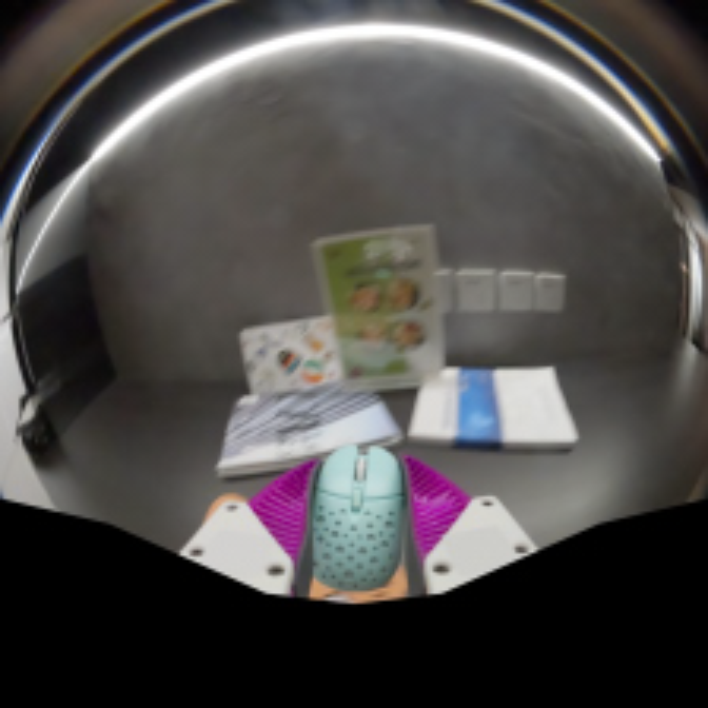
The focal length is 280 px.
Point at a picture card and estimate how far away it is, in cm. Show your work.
Pixel: (380, 308)
Edge pixels: (334, 317), (438, 302)
Apparent size = √((438 - 334)² + (317 - 302)²) = 105 px
True size ≈ 19.6 cm
Depth = focal length · true size / apparent size = 280 · 19.6 / 105 = 52.3 cm
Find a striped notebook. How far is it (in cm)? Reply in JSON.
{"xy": [308, 434], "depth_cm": 45.7}
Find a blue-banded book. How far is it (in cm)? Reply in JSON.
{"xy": [491, 406], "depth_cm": 45.0}
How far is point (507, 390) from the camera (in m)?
0.481
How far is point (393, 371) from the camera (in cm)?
55.8
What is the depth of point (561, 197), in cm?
42.5
